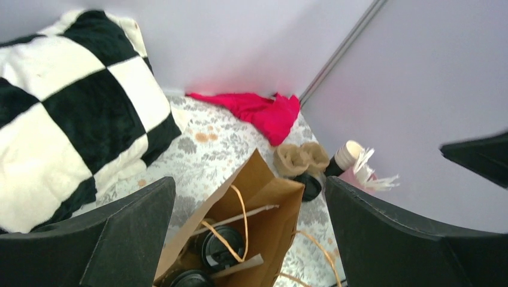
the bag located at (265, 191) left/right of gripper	Right
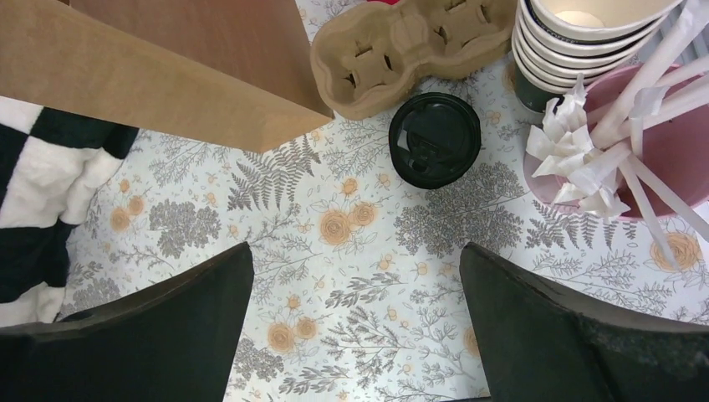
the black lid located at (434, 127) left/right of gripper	Right
